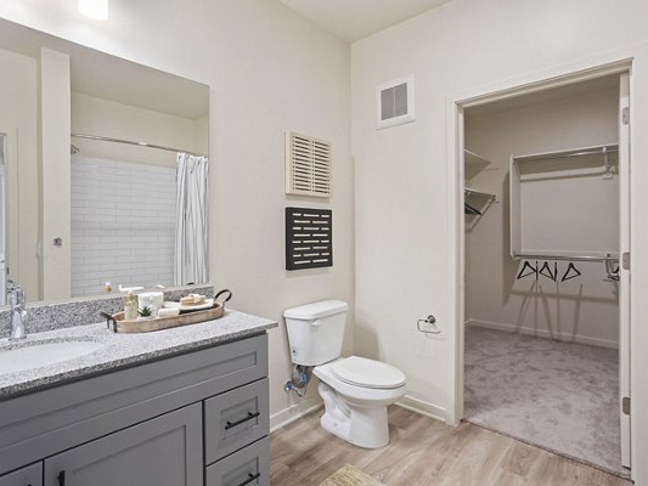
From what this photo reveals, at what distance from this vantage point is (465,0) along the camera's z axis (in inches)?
88.2

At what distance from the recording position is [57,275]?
1535 mm

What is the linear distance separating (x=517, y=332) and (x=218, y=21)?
14.3ft

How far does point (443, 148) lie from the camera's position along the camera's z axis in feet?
7.70

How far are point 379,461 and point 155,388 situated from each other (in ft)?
4.40

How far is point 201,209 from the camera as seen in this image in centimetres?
195

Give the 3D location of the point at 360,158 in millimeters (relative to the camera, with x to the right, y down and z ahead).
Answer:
(279, -641, 2797)

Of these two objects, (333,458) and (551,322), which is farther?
(551,322)

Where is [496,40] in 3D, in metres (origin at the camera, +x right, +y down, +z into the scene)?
(1.01, -1.18, 2.12)

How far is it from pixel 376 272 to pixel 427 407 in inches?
38.4

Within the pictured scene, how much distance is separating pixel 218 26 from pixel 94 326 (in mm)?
1630

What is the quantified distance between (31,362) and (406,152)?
2242 millimetres

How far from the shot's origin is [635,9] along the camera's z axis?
1.69 m

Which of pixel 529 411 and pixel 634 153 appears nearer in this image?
pixel 634 153

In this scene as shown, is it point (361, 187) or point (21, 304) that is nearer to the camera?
point (21, 304)

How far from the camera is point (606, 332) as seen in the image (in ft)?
12.3

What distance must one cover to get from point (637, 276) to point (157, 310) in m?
2.19

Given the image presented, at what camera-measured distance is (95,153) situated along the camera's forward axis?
164 cm

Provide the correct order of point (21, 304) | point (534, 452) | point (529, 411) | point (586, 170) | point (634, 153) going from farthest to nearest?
point (586, 170)
point (529, 411)
point (534, 452)
point (634, 153)
point (21, 304)

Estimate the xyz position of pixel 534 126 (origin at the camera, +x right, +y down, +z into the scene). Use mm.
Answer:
(2400, -1323, 4121)

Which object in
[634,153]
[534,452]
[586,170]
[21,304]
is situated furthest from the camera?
[586,170]

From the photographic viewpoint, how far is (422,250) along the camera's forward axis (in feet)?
8.10

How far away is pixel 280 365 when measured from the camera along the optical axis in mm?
2346
